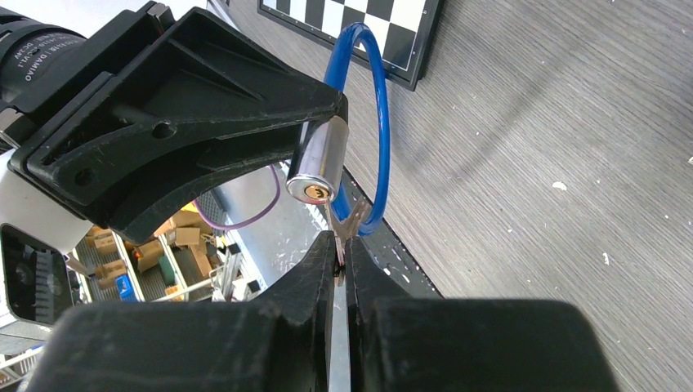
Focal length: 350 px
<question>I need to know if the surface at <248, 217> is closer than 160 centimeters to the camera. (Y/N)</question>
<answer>Y</answer>
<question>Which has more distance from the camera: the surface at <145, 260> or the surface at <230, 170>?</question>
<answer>The surface at <145, 260></answer>
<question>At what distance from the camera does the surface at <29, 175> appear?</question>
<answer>12.5 centimeters</answer>
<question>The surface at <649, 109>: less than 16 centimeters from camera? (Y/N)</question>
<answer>N</answer>
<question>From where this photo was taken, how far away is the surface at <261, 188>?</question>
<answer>72.3 centimeters</answer>
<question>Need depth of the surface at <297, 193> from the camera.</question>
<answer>16.9 centimeters</answer>
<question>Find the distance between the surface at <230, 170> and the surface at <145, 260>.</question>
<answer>421.0 centimeters</answer>
